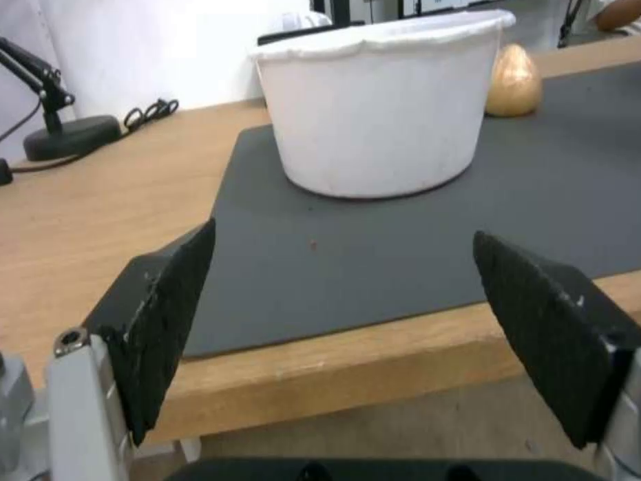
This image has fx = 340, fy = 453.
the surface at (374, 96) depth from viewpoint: 9 inches.
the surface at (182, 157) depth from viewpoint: 18 inches.
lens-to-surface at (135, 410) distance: 3 inches.
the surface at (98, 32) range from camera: 28 inches.
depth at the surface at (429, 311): 7 inches.
